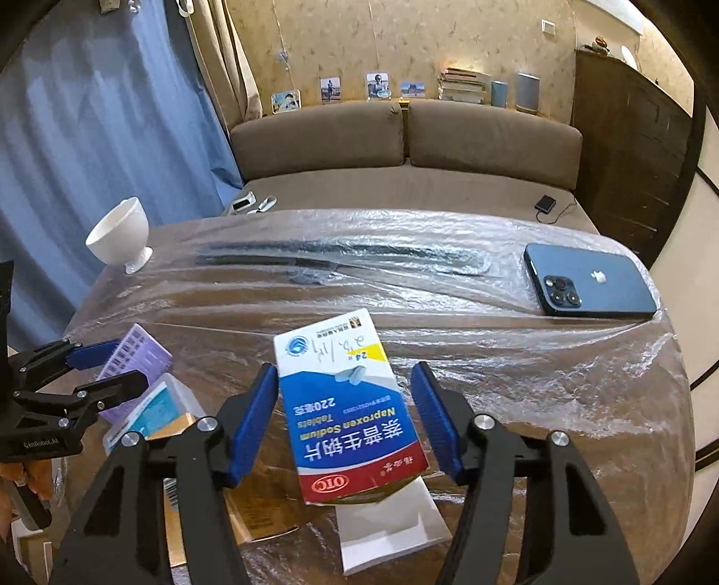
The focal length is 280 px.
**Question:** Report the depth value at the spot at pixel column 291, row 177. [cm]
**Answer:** Approx. 134.0 cm

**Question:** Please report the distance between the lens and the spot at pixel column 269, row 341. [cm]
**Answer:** Approx. 17.2 cm

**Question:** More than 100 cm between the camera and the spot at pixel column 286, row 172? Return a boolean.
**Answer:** True

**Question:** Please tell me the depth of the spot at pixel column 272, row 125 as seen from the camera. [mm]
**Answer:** Approx. 1173 mm

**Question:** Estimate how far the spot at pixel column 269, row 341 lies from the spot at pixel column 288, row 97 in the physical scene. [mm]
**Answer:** Approx. 1624 mm

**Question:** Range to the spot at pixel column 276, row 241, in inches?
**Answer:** Approx. 9.4 in

